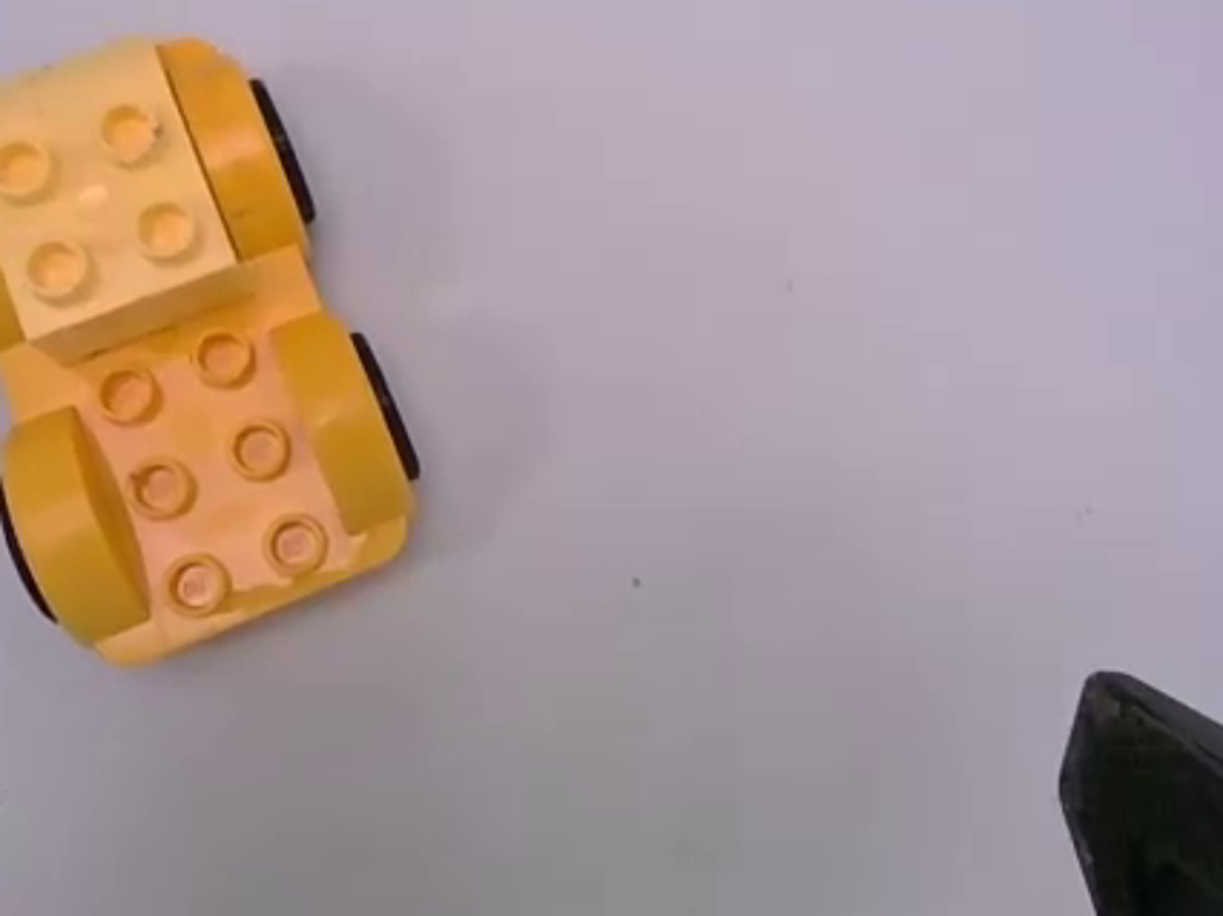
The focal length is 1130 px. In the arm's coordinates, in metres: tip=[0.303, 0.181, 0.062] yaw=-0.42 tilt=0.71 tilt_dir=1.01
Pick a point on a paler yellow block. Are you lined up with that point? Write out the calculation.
Paler yellow block: pixel (96, 193)
Going straight down, the gripper lands at: (456, 684)
Offset right in the picture ≈ -0.055 m
Offset up in the picture ≈ 0.071 m
Picture right, in the arm's axes = (cos(yaw), sin(yaw)) = (cos(-0.42), sin(-0.42)) = (0.913, -0.408)
Picture up, in the arm's axes = (-sin(yaw), cos(yaw)) = (0.408, 0.913)
Move = offset right × picture right + offset up × picture up = -0.055 × (0.913, -0.408) + 0.071 × (0.408, 0.913) = (-0.021, 0.087) m
New position = tip + move = (0.303, 0.181) + (-0.021, 0.087) = (0.282, 0.268) m
Length of the move = √((-0.021)² + 0.087²) = 0.089 m
Lined up (within 0.02 m)? 0.089 ≥ 0.02, so no
